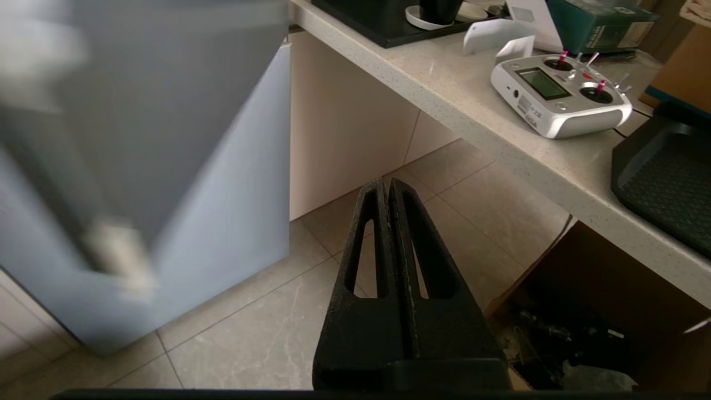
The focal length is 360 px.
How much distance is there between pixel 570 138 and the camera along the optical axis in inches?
20.88

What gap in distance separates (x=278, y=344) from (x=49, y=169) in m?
0.738

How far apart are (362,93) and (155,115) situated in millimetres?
612

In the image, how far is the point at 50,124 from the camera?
1.816 feet

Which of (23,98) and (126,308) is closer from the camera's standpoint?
(23,98)

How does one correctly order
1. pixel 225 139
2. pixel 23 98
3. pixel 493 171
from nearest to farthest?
pixel 23 98 < pixel 225 139 < pixel 493 171

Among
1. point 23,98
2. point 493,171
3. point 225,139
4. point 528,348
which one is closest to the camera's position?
point 23,98

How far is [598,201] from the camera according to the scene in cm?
45.0

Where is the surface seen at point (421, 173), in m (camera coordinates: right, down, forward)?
(0.304, -0.125, 1.699)

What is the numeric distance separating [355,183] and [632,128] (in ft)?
3.082

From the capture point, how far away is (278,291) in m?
1.193

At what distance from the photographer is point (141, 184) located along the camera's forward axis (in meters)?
0.718

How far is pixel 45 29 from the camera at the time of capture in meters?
0.483

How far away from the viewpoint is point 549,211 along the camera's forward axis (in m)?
1.611

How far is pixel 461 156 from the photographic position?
1825mm

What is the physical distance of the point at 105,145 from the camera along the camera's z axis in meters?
0.626

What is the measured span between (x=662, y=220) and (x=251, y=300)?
1066 mm

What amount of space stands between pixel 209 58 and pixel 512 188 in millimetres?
1462

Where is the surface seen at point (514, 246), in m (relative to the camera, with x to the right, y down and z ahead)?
(0.636, 0.190, 1.447)

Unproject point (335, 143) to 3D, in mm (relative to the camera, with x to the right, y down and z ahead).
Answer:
(-68, -181, 1155)

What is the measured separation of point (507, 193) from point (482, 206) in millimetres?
172

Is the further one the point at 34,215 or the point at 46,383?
the point at 46,383

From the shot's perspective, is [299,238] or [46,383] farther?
[299,238]
